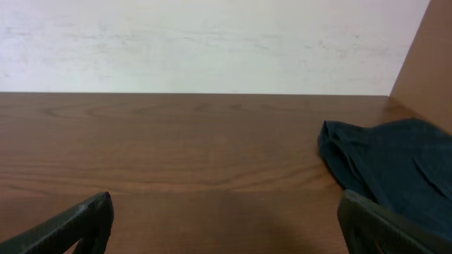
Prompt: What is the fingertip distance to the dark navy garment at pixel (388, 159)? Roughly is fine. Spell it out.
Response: thirty-seven centimetres

